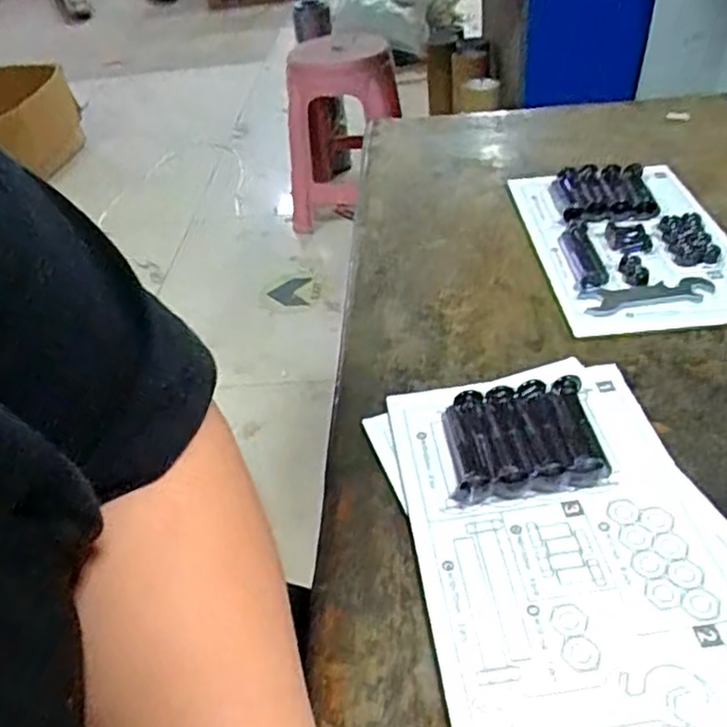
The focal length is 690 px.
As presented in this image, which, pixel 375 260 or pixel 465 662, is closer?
pixel 465 662

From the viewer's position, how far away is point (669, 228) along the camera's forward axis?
0.562 m

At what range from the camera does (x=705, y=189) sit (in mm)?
655

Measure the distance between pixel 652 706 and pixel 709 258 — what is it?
1.172 feet

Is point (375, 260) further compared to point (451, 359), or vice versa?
point (375, 260)

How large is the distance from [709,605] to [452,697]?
0.128 m

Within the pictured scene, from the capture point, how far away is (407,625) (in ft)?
1.107

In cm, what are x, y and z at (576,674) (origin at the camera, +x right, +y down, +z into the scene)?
(9.4, 13.7, 30.5)

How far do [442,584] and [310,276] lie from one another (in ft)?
5.164

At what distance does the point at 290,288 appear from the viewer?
1.867 metres

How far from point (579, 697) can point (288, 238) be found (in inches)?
73.60

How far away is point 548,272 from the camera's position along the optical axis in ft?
1.760

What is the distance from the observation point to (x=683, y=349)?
46.6cm

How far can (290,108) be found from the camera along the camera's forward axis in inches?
85.65

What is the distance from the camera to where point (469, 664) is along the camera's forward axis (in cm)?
31.4

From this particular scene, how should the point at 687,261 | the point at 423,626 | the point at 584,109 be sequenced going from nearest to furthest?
the point at 423,626
the point at 687,261
the point at 584,109

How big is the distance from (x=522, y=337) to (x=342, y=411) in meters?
0.142

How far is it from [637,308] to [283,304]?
141.0 cm

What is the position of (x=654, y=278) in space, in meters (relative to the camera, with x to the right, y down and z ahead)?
(0.216, -0.063, 0.514)

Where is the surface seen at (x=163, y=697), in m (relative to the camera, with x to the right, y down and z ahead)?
(-0.063, 0.106, 0.219)

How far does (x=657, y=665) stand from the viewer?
30.4 centimetres

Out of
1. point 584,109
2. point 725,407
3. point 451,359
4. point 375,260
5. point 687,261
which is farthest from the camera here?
point 584,109

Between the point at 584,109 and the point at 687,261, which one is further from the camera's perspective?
the point at 584,109
